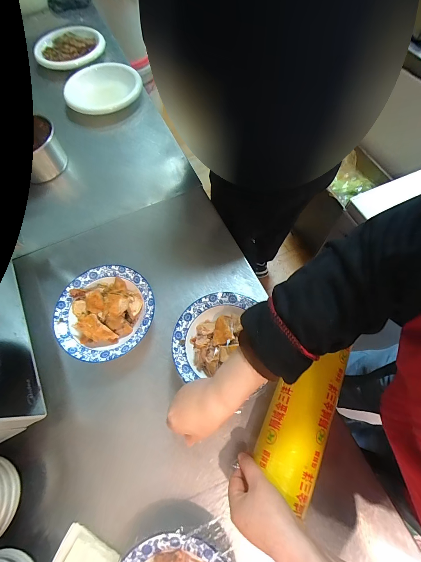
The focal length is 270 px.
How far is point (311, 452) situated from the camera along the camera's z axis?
34.6cm

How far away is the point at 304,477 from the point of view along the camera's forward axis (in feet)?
1.096

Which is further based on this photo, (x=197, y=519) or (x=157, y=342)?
(x=157, y=342)

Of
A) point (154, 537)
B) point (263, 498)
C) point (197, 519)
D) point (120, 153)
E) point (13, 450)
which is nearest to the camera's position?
point (263, 498)

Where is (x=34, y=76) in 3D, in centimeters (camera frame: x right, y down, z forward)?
(-53.1, -61.8, 80.9)

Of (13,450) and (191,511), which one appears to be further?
(13,450)

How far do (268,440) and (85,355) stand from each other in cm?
30.7

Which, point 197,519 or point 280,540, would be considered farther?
point 197,519

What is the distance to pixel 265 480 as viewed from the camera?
0.318 meters

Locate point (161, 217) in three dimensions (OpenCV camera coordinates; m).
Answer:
(-0.110, -0.143, 0.598)

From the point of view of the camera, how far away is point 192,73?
1.426 ft

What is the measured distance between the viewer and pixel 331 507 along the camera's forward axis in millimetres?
385

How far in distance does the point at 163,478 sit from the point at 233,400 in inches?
8.36

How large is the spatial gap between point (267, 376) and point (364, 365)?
0.470m

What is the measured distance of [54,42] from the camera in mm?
795

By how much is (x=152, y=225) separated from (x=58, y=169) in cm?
29.7

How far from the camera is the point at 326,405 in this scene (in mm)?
367

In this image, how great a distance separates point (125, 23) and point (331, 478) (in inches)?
70.92

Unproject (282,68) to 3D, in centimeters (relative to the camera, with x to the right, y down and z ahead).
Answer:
(8.8, -25.8, 32.5)

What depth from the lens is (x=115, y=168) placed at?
2.226ft

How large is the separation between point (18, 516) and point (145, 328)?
31.2 cm

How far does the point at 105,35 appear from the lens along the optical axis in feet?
2.695

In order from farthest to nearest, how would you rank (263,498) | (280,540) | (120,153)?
(120,153) > (263,498) > (280,540)
